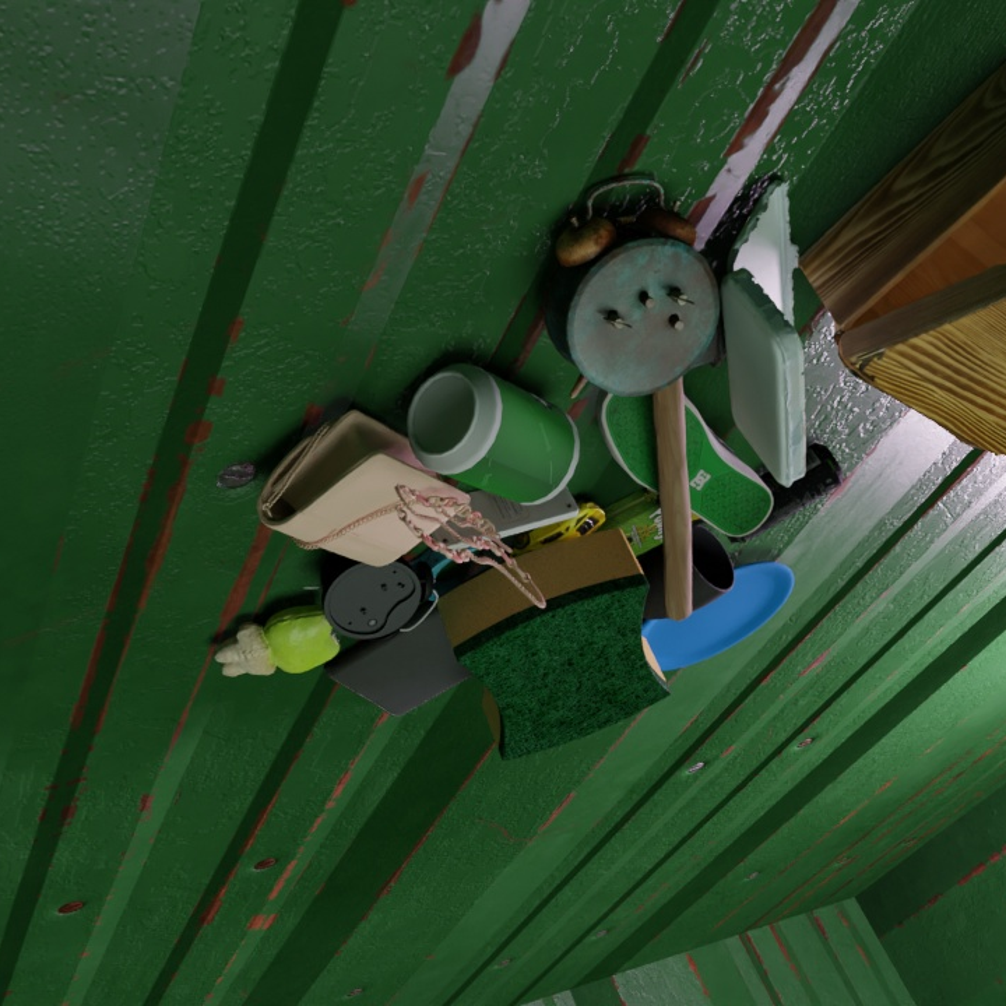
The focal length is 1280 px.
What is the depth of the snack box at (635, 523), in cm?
131.3
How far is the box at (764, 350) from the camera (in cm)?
102.7
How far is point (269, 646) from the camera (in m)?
1.177
